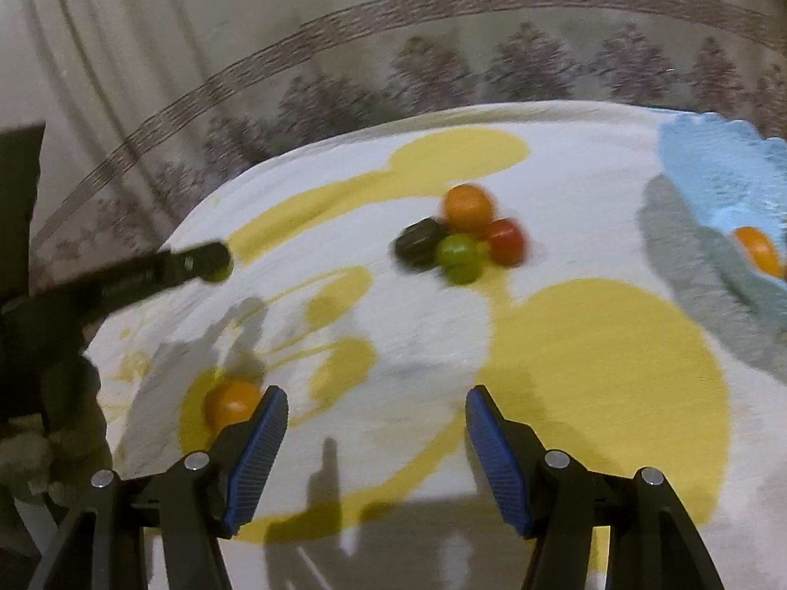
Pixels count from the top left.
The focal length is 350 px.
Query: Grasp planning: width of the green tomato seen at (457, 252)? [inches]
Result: 1 inch
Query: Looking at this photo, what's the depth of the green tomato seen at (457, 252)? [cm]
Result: 20 centimetres
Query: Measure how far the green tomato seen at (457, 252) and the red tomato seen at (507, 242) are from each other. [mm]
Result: 31 millimetres
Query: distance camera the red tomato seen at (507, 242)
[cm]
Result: 19 centimetres
